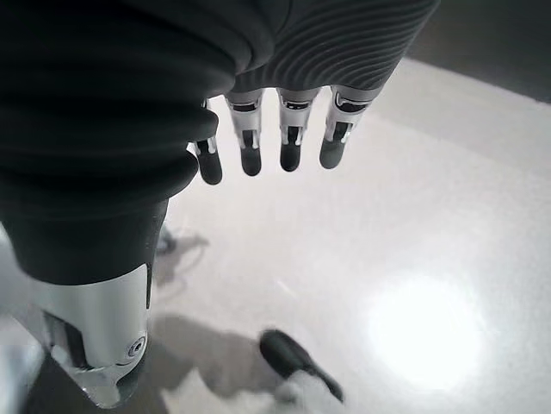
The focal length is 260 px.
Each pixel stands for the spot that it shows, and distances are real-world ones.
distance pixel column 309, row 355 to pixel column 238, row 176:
18.4 inches
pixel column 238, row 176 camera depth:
28.4 inches
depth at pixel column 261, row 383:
23.8 inches
